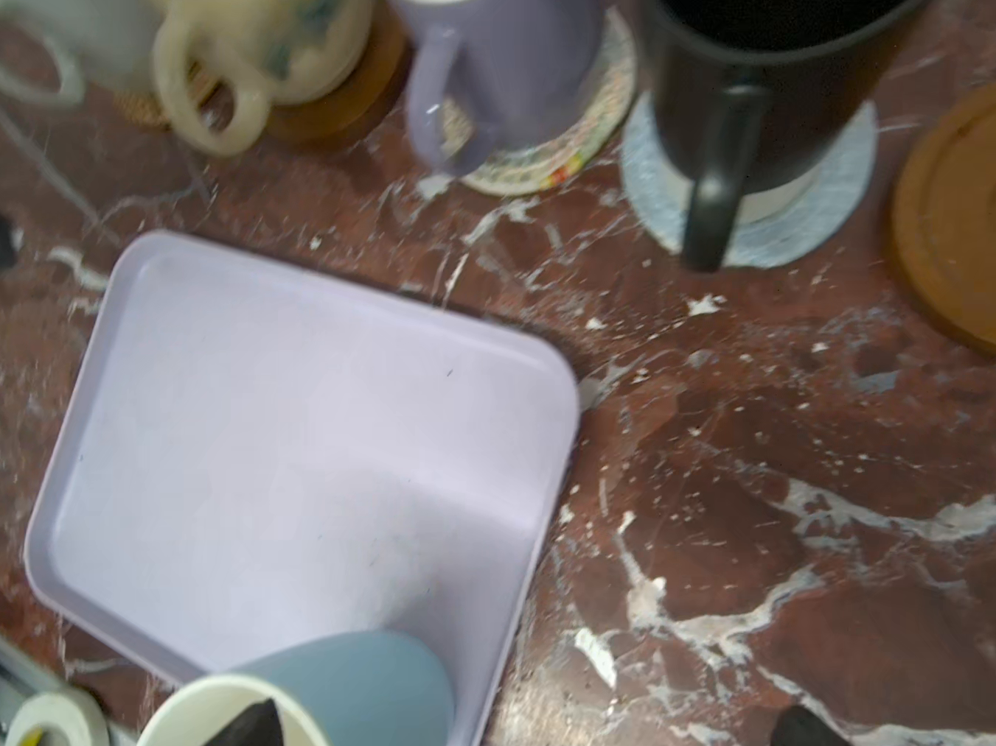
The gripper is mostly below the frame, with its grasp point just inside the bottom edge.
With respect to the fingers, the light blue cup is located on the left.
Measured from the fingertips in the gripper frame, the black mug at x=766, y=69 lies 2.5 in to the right, 4.4 in up and 3.8 in forward.
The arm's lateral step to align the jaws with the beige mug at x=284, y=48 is 4.5 in to the left.
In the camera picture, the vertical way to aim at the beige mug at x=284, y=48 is up.
